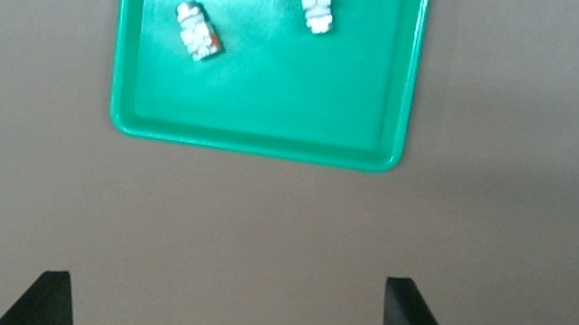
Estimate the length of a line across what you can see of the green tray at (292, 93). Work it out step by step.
Real size ≈ 33.4 cm
Opposite edges: (119, 22), (417, 60)
Size in the image = √((417 − 119)² + (60 − 22)²) = 300 px
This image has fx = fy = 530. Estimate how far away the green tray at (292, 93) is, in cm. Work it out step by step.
Depth = focal length × real size ÷ size in the image = 530 × 33.4 ÷ 300 = 59.0 cm
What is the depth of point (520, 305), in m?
0.639
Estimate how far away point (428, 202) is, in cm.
62.7
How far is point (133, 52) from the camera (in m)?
0.620
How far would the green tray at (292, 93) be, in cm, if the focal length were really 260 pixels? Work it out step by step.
Depth = focal length × real size ÷ size in the image = 260 × 33.4 ÷ 300 = 28.9 cm
